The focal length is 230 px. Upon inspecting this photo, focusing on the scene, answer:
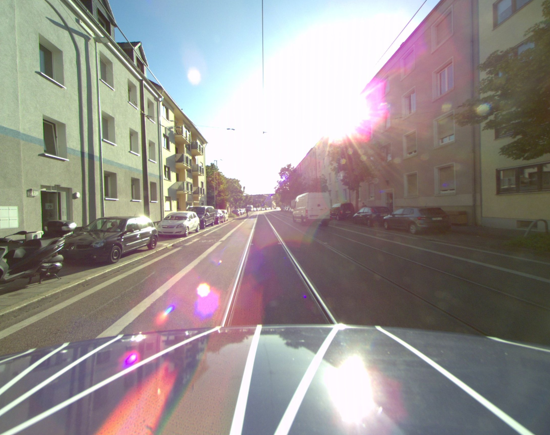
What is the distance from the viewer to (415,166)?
59.4 ft

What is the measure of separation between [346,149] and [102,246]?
20.9 m

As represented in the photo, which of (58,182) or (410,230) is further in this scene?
(410,230)

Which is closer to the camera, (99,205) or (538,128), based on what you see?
(538,128)

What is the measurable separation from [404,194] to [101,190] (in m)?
21.0

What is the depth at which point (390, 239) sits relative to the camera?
1123 centimetres

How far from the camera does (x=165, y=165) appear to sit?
19.4 m

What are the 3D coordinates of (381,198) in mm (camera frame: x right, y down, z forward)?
(10203, -1873, 23229)

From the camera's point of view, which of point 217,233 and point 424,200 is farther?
point 424,200

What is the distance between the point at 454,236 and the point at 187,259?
41.0 feet

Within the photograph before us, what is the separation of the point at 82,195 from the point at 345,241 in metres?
12.2

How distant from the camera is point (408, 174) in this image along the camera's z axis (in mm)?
18967

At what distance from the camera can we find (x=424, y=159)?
17133 mm

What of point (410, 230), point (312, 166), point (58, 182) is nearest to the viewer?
point (58, 182)

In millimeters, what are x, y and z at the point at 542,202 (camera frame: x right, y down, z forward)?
(11038, -632, 10412)

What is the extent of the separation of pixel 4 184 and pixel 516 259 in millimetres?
15873

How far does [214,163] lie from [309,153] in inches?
858

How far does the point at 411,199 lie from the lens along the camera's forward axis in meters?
18.8

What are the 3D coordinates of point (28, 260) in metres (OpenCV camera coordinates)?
(-5.22, 0.91, 4.55)

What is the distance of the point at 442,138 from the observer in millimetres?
15635

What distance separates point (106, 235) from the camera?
7095mm

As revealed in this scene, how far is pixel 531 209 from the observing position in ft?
35.4

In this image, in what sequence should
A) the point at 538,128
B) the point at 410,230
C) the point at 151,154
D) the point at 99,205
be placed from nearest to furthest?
the point at 538,128
the point at 99,205
the point at 410,230
the point at 151,154
